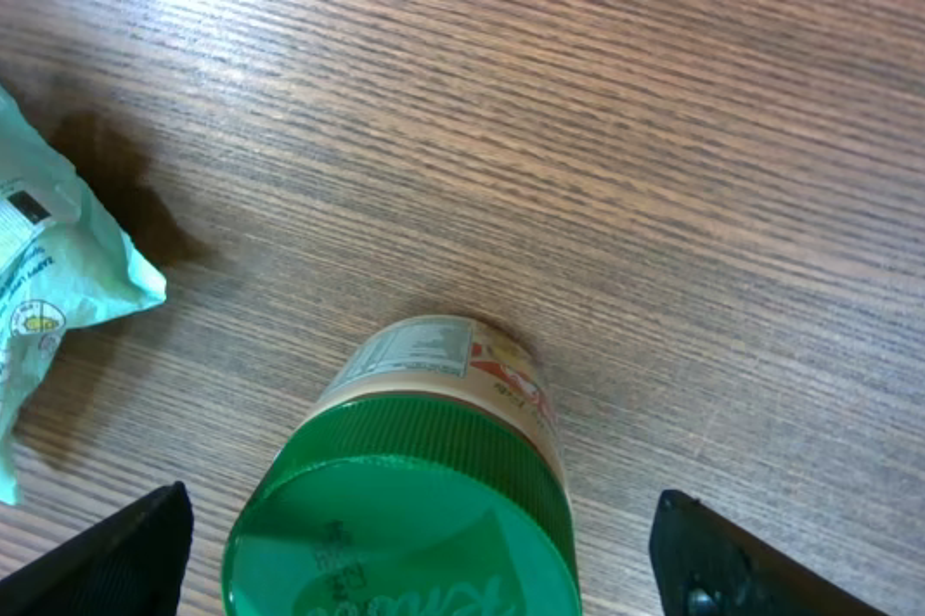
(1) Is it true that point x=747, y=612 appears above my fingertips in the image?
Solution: No.
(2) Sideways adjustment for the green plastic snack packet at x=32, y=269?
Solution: About 0.101 m to the left, I think.
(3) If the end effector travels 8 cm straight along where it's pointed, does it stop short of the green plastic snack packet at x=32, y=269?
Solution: No.
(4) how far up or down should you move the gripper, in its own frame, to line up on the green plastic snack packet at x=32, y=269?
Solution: It's 0.021 m up in the gripper's frame.
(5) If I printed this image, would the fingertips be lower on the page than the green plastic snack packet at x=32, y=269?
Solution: Yes.
